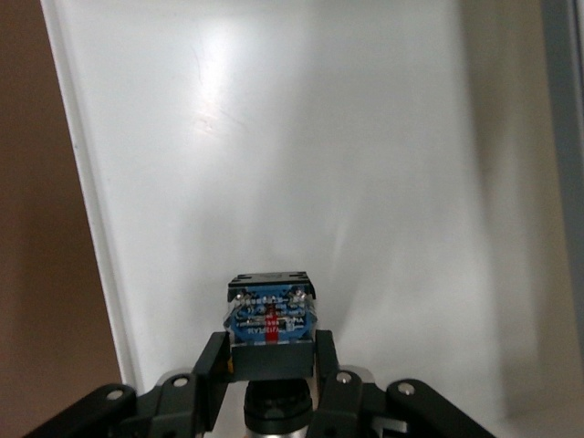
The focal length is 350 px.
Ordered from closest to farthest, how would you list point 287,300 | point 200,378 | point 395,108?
point 200,378
point 287,300
point 395,108

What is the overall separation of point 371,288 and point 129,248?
17.5 cm

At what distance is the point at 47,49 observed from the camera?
25.5 centimetres

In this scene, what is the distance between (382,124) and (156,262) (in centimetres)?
18.5

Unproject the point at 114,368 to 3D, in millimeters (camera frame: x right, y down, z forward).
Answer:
(-145, 119, 282)

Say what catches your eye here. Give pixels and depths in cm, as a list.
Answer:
- blue relay (270, 321): 21.2 cm

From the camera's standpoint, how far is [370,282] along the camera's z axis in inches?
10.09

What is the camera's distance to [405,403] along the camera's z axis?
0.101 meters

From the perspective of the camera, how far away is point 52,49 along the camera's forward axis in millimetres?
236

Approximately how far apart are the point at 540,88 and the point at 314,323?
0.752 feet

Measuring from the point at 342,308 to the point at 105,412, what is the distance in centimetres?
18.3

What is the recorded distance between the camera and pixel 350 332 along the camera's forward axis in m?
0.261

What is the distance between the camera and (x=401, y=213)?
25.1cm

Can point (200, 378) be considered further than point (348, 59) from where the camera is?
No

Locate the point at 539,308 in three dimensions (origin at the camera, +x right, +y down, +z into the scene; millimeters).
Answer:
(186, 67, 265)

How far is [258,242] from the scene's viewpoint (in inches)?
9.84

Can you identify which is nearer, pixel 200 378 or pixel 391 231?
pixel 200 378

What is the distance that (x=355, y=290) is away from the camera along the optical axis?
257mm
